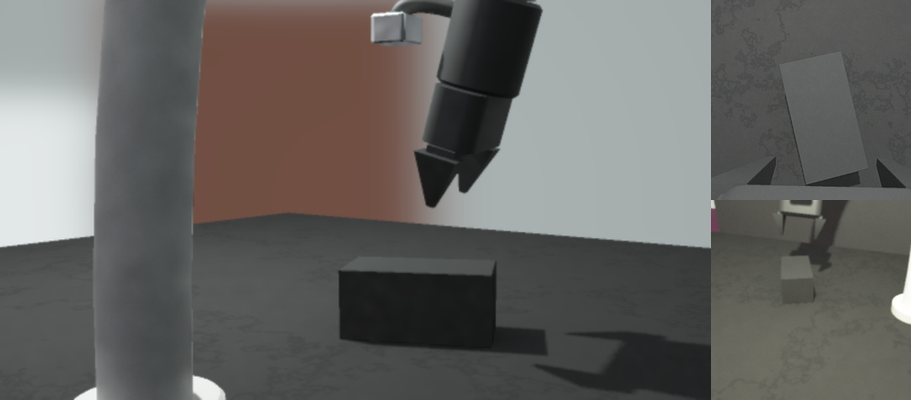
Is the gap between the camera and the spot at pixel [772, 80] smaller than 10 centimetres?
no
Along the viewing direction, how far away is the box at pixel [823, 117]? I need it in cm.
18.4
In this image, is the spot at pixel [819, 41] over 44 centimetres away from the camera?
no
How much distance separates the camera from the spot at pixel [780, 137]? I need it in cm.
24.3
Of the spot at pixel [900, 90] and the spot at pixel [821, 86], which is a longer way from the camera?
spot at pixel [900, 90]
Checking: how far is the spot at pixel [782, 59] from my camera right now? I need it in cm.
24.6
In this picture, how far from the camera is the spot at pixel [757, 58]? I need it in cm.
24.6
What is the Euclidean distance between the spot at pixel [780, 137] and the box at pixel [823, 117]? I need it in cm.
8.6
